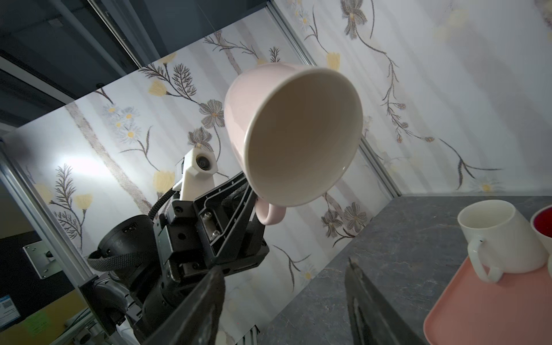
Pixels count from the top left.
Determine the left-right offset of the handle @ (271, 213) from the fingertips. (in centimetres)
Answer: Left: 0.7 cm.
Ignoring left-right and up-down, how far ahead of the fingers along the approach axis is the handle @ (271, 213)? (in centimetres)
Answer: 5.3 cm.
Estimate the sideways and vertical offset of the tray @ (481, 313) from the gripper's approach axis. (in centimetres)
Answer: Right: 31.9 cm, down: 25.1 cm.
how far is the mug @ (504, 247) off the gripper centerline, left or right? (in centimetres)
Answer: Right: 36.2 cm.
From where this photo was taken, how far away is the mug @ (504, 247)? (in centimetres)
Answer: 31.6 cm.
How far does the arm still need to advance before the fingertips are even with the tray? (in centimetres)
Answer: 11.3 cm.
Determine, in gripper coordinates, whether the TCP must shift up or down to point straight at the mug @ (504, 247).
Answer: Down.
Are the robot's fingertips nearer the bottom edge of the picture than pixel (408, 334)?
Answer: No.
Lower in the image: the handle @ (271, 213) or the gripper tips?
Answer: The gripper tips.
